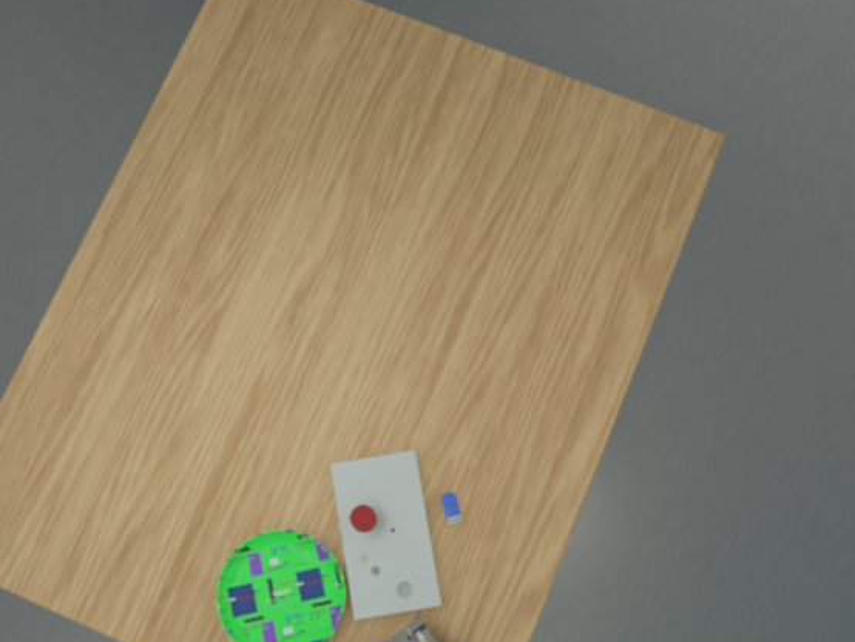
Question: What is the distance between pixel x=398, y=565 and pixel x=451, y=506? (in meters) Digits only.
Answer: 0.089

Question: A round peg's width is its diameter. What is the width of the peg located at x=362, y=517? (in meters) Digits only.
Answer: 0.029

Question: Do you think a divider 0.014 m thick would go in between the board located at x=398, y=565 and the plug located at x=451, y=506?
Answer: yes

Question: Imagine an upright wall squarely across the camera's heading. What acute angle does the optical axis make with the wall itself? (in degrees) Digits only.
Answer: 16

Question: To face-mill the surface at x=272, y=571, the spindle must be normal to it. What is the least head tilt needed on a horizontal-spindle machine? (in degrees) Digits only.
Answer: 90

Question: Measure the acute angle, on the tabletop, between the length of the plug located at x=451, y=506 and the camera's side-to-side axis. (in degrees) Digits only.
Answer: 75

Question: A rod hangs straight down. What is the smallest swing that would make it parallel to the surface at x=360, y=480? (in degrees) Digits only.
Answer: 90

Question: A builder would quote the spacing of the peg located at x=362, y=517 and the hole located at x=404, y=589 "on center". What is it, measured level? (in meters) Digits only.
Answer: 0.090

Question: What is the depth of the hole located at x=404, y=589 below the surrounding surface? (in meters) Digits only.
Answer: 0.008

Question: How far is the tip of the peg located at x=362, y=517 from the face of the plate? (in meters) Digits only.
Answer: 0.027

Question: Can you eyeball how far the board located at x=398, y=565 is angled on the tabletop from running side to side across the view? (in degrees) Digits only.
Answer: 80

